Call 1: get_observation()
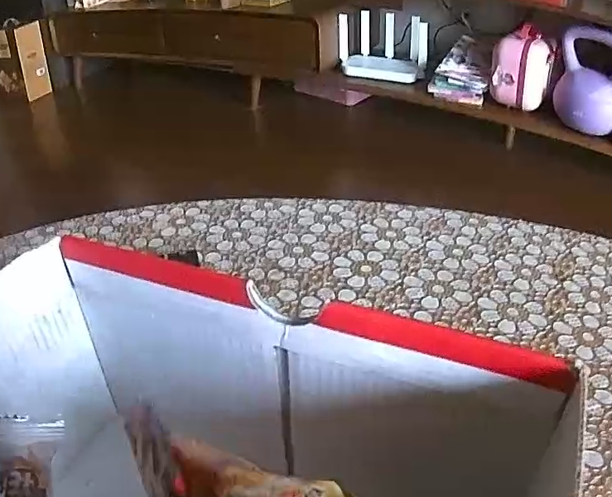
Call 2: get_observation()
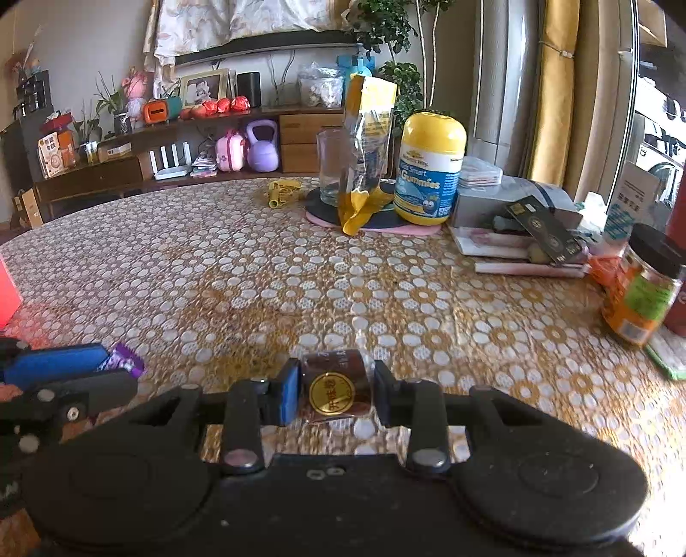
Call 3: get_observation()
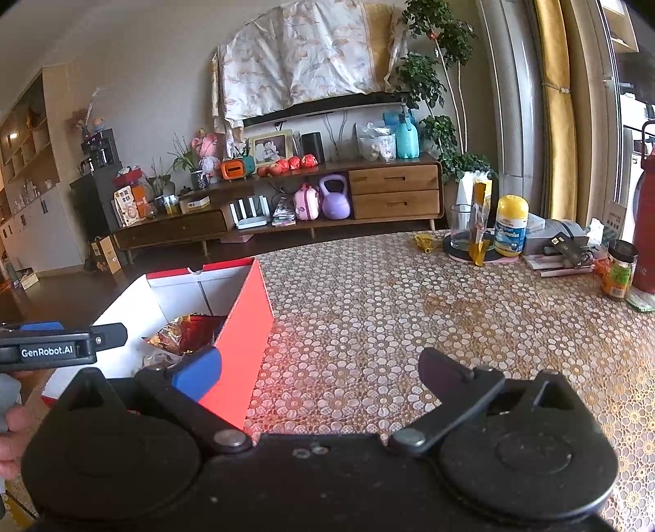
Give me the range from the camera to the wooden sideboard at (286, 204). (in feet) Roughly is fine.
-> 6 ft
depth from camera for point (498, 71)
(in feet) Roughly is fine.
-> 4 ft
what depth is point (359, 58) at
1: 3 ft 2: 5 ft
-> 2
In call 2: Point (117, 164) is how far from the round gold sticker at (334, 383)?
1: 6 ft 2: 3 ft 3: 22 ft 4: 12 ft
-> 1
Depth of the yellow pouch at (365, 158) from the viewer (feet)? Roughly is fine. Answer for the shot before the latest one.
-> 1 ft
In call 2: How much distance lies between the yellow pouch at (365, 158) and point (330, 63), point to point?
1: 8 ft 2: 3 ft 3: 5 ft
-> 3
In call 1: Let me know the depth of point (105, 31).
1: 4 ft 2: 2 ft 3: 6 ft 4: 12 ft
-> 3
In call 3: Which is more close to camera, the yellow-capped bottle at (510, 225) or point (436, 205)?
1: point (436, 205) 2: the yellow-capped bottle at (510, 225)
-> 2
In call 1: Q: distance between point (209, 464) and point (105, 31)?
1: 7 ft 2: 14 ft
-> 1
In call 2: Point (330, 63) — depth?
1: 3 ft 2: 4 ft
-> 2
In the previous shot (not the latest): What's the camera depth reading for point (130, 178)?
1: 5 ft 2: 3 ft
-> 1
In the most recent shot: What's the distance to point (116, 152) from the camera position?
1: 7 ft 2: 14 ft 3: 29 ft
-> 1
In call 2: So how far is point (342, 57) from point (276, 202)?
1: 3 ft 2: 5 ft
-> 2
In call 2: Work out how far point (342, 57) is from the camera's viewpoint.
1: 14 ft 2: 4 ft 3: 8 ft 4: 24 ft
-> 2
